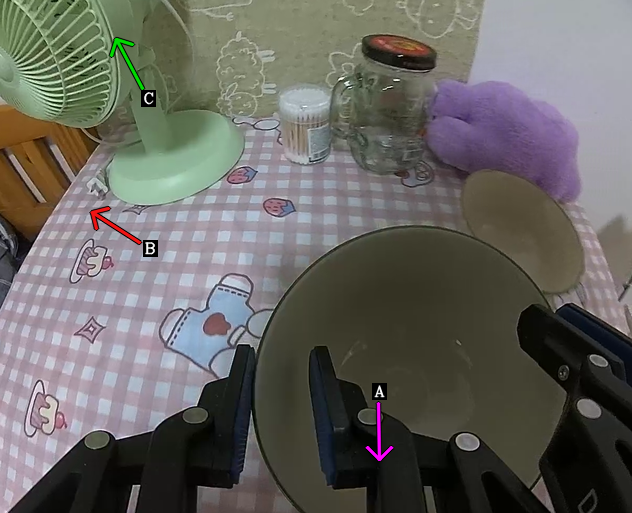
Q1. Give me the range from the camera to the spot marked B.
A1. 0.305 metres

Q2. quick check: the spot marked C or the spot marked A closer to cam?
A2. The spot marked A

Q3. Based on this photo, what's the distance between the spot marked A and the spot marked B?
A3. 0.378 metres

